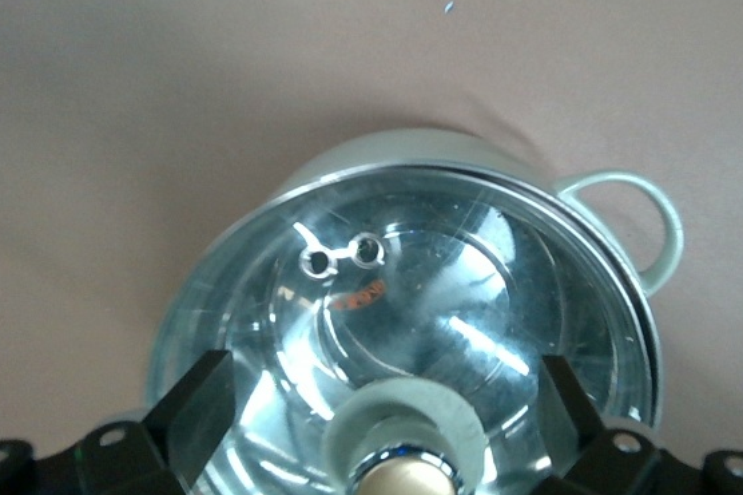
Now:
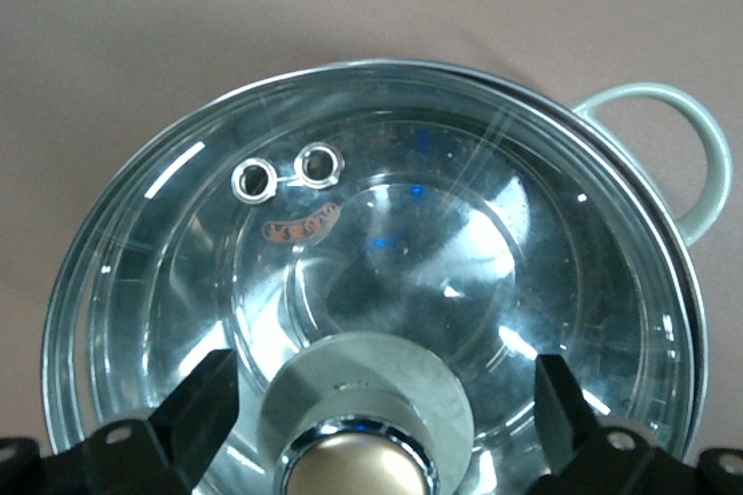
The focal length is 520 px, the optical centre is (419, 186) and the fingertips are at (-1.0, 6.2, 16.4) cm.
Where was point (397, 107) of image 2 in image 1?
[415, 186]
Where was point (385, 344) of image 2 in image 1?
[419, 386]
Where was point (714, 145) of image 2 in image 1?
[671, 221]
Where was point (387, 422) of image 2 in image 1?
[424, 447]
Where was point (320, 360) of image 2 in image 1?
[374, 400]
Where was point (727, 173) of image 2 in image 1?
[680, 240]
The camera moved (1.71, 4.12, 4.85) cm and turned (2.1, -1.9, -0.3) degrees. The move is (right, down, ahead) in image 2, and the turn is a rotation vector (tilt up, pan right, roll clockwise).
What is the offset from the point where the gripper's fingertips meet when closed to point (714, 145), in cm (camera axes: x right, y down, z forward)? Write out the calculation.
In image 1: (671, 221)
Lens distortion: small
Without the rotation = (671, 221) rotated by (-2.1, 1.9, 0.3) degrees = (693, 242)
Disparity in y = 242 - 145 = 97 px
Pixels from centre = 242 - 186 = 56 px
Depth = (focal length · move down - pixels from centre · move ahead) / disparity = (520 · 4.12 - 56 · 4.85) / 97 = (2142.4 - 271.6) / 97 = 1870.8 / 97 = 19.3 cm
Right of the camera = (x - centre x) · depth / focal length = (714 - 419) · 19.3 / 520 = 10.9 cm
Down from the camera = (y - centre y) · depth / focal length = (145 - 186) · 19.3 / 520 = -1.5 cm
Offset = (right, down, depth) - fingertips = (10.9, -1.5, 19.3) - (-1.0, 6.2, 16.4) = (11.9, -7.7, 2.9) cm
Would the fingertips close on that exact spot? no
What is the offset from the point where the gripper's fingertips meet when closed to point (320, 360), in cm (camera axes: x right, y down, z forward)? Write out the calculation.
In image 1: (374, 400)
Lens distortion: small
Without the rotation = (374, 400) rotated by (-2.1, 1.9, 0.3) degrees = (390, 422)
Disparity in x = 390 - 320 = 70 px
Pixels from centre = 390 - 419 = -29 px
Depth = (focal length · move right - pixels from centre · move ahead) / disparity = (520 · 1.71 - (-29) · 4.85) / 70 = (889.2 - (-140.65)) / 70 = 1029.85 / 70 = 14.7 cm
Right of the camera = (x - centre x) · depth / focal length = (320 - 419) · 14.7 / 520 = -2.8 cm
Down from the camera = (y - centre y) · depth / focal length = (360 - 186) · 14.7 / 520 = 4.9 cm
Offset = (right, down, depth) - fingertips = (-2.8, 4.9, 14.7) - (-1.0, 6.2, 16.4) = (-1.8, -1.3, -1.7) cm
Would the fingertips close on that exact spot? maybe
